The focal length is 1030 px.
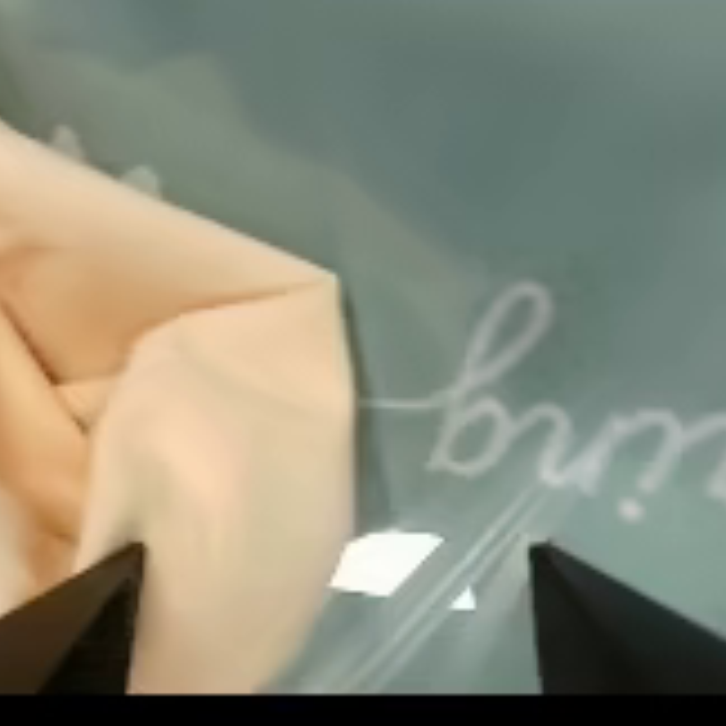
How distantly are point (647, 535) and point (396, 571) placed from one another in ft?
0.17

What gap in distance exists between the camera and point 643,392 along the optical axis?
17.9 centimetres

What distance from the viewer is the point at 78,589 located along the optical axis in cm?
16.6

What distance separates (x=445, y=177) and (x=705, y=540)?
7.9cm

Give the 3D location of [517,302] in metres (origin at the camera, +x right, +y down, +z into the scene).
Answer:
(0.028, -0.011, 0.185)

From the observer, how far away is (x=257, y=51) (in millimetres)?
194

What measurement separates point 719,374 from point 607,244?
0.092 feet

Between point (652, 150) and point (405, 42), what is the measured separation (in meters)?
0.05

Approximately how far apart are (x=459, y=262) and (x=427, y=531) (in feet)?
0.19

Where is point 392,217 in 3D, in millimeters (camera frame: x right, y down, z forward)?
(5, -27, 193)

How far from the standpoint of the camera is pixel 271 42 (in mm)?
191

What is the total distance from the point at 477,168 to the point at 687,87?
0.04 m

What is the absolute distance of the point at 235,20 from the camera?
0.635 feet

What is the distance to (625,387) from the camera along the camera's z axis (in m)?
0.18

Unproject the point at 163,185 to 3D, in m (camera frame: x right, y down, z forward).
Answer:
(-0.042, -0.037, 0.214)

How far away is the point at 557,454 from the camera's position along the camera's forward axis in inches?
7.60

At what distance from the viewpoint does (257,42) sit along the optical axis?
0.633 ft

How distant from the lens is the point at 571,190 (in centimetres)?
17.2
